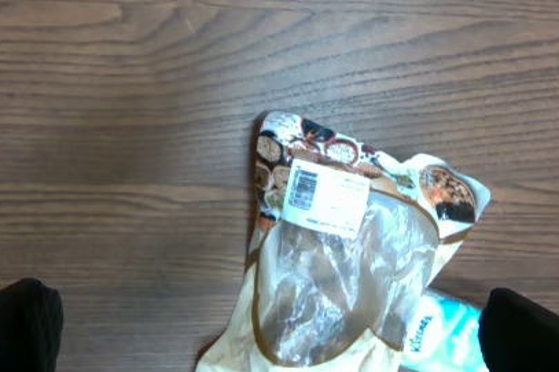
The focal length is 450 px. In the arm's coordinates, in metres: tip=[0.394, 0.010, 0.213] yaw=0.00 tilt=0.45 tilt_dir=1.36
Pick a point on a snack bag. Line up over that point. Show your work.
Snack bag: pixel (367, 218)
Spot straight below the gripper: (234, 193)
Error right in the image ~ 0.080 m
Error up in the image ~ -0.010 m
Image right, in the arm's axes = (cos(yaw), sin(yaw)) = (cos(0.00), sin(0.00)) = (1.000, 0.000)
Image up, in the arm's axes = (-sin(yaw), cos(yaw)) = (0.000, 1.000)
Move = error right * image right + error up * image up = 0.080 * (1.000, 0.000) + (-0.010) * (0.000, 1.000) = (0.080, -0.010) m
Target = tip + move = (0.394, 0.010) + (0.080, -0.010) = (0.474, 0.000) m
Length of the move = sqrt(0.080**2 + (-0.010)**2) = 0.081 m
Lined up before moving (within 0.02 m)? 0.081 >= 0.02, so no
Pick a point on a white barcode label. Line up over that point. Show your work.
White barcode label: pixel (327, 191)
Spot straight below the gripper: (234, 193)
Error right in the image ~ 0.055 m
Error up in the image ~ 0.006 m
Image right, in the arm's axes = (cos(yaw), sin(yaw)) = (cos(0.00), sin(0.00)) = (1.000, 0.000)
Image up, in the arm's axes = (-sin(yaw), cos(yaw)) = (0.000, 1.000)
Move = error right * image right + error up * image up = 0.055 * (1.000, 0.000) + 0.006 * (0.000, 1.000) = (0.055, 0.006) m
Target = tip + move = (0.394, 0.010) + (0.055, 0.006) = (0.449, 0.016) m
Length of the move = sqrt(0.055**2 + 0.006**2) = 0.055 m
Lined up before moving (within 0.02 m)? 0.055 >= 0.02, so no
